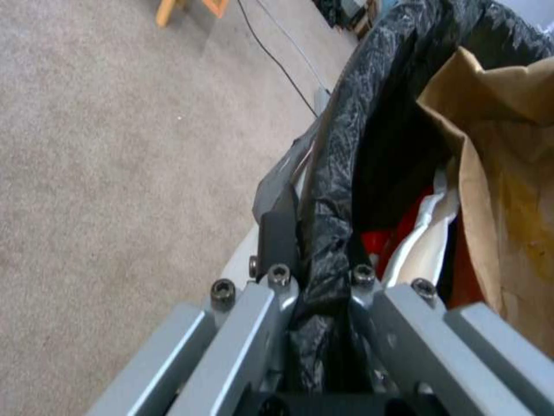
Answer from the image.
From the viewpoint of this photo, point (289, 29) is 1794mm away.
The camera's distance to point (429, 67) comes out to 154mm.
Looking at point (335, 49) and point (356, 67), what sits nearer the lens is point (356, 67).
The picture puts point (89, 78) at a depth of 630mm.
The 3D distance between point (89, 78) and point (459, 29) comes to 728mm.
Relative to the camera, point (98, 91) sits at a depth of 633mm.
